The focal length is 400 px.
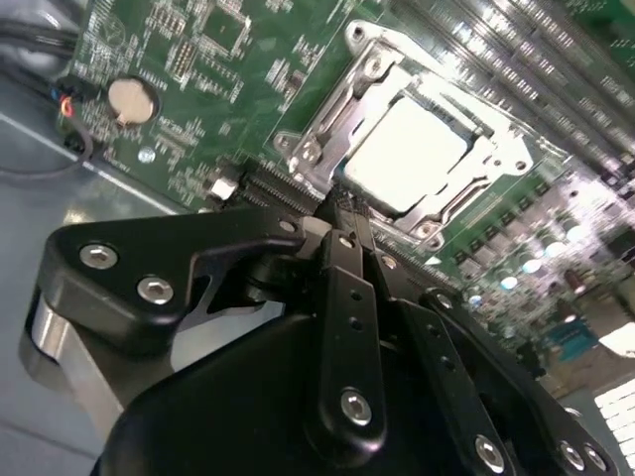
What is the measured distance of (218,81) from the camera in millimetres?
170

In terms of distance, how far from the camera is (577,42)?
0.147 metres

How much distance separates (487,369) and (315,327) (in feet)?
0.156

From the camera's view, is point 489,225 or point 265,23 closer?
point 265,23

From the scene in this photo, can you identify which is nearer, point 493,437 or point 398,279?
point 493,437

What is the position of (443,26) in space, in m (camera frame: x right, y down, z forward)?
(0.049, -0.080, 0.149)

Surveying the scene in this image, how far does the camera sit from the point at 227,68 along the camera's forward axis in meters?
0.167

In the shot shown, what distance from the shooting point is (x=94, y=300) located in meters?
0.065

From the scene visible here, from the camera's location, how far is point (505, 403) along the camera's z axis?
92 millimetres

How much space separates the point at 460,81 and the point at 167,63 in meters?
0.124

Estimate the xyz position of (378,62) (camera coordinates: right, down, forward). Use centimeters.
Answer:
(2.5, -6.8, 15.4)

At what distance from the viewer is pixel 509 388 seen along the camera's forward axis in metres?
0.092

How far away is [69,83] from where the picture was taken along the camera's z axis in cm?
16.5

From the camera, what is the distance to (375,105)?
6.42 inches

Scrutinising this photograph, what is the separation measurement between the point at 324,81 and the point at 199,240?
0.350ft

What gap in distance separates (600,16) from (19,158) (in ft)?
0.760

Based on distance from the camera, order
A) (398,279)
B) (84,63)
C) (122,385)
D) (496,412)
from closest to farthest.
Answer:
1. (122,385)
2. (496,412)
3. (398,279)
4. (84,63)

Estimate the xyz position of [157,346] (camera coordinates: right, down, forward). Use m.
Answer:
(-0.028, 0.020, 0.069)

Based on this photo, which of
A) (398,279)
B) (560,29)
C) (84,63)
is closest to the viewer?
(398,279)

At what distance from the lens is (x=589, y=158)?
17.3cm

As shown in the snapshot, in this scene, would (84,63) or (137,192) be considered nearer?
(84,63)

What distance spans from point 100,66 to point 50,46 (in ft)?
0.098

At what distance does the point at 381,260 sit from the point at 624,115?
0.127 metres
